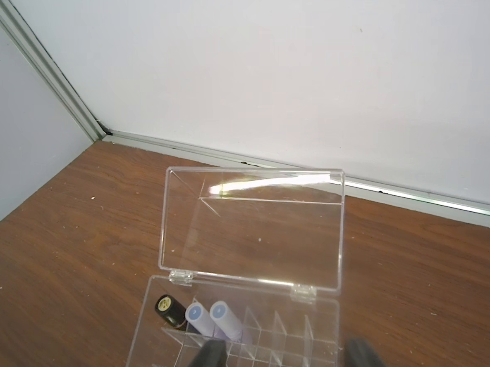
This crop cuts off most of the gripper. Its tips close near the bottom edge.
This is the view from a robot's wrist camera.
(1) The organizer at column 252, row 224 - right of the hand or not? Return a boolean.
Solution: false
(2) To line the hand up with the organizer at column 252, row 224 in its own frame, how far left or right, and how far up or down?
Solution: 3.2 cm to the left, 14.0 cm down
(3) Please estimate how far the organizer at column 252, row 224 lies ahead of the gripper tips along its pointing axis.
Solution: about 29.8 cm
